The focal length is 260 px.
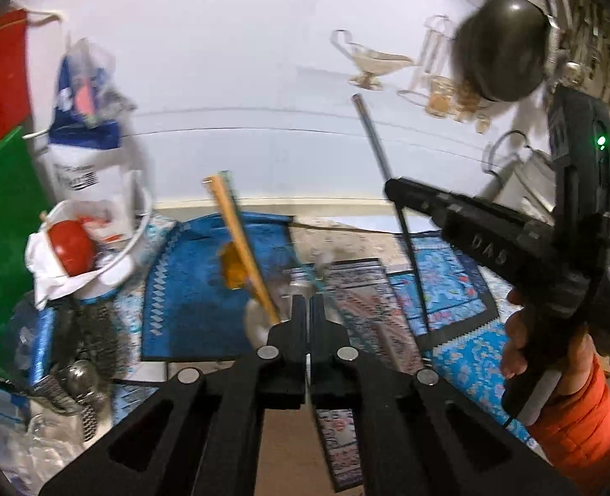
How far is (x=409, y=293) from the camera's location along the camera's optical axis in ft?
1.319

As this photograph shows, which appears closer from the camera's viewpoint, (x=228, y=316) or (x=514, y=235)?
(x=514, y=235)

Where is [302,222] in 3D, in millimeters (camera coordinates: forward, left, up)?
(438, 4, 44)

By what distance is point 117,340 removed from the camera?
0.257 m

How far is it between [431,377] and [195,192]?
0.413 metres

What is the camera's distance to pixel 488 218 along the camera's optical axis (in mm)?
105

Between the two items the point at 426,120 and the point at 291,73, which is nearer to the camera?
the point at 291,73

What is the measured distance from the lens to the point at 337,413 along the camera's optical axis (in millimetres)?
263

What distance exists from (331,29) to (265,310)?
347 millimetres

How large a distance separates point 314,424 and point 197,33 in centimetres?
48.9

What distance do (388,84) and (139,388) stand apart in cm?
53.6

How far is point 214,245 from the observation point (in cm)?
40.1

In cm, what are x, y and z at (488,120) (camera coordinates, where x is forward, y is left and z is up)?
(37.6, -37.6, 25.7)

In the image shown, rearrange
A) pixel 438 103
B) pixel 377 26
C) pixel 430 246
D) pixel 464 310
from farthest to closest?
pixel 430 246, pixel 464 310, pixel 438 103, pixel 377 26

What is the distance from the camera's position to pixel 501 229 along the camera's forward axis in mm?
93

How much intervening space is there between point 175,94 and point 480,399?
2.066 feet

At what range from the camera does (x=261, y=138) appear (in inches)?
13.62

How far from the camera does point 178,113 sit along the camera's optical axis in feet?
0.926

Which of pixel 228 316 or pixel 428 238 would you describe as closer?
pixel 228 316

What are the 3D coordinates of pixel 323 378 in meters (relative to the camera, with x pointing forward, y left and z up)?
(0.078, -0.006, -0.044)

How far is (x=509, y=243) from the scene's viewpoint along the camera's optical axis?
82 mm

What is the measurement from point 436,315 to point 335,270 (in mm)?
189

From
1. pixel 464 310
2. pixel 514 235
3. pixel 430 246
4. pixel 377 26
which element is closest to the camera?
pixel 514 235
